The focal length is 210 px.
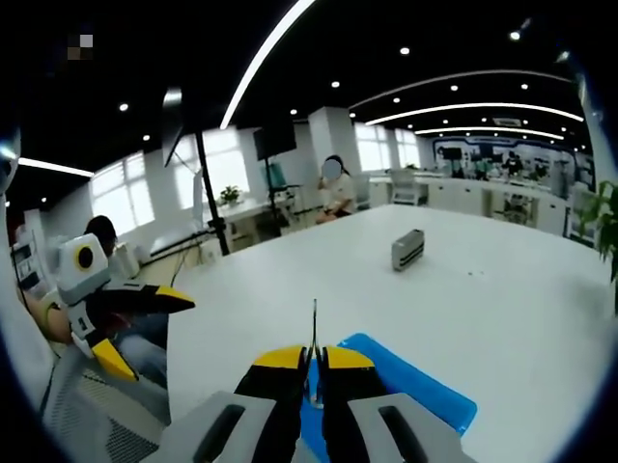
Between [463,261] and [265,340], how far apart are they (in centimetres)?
46.8

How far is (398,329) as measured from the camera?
271 millimetres

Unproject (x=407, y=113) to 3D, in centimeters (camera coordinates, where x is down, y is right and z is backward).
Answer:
(-331.6, 236.2, -380.4)

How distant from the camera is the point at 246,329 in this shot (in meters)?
0.324

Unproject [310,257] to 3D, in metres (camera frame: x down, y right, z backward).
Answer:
(0.027, -0.004, -0.588)

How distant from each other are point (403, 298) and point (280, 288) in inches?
10.15

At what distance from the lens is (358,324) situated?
0.985 ft

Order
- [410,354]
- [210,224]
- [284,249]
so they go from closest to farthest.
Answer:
[410,354] → [284,249] → [210,224]

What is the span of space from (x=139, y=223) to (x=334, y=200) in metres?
3.787

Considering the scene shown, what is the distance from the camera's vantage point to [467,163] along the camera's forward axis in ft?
12.294

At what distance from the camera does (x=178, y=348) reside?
0.907 ft

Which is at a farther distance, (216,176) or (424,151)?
(424,151)

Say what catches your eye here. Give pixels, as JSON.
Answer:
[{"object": "tweezers", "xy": [314, 333]}]

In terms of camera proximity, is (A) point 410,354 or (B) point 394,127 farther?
(B) point 394,127

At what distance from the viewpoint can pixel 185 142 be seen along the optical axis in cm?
318.2

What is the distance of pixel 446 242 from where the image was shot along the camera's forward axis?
1.699 ft

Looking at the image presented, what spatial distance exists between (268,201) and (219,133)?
2.667m

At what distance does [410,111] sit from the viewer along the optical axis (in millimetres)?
3704
